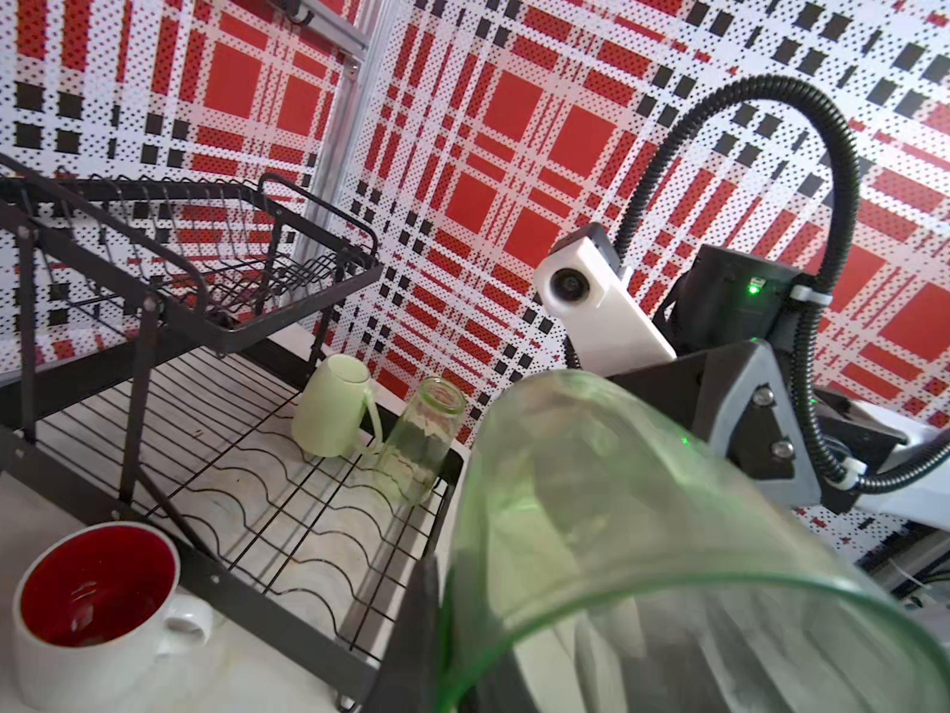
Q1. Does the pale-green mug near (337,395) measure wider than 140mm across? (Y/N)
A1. N

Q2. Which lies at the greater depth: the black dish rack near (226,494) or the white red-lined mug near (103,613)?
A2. The black dish rack

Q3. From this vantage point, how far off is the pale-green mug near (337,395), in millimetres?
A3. Approximately 477mm

